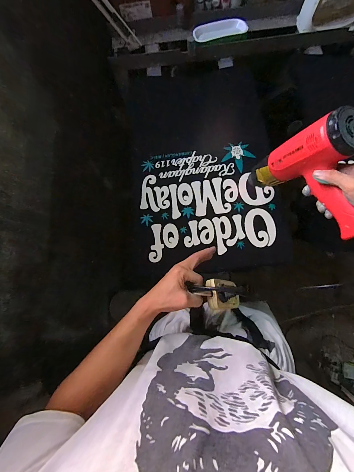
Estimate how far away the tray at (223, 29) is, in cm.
73.8
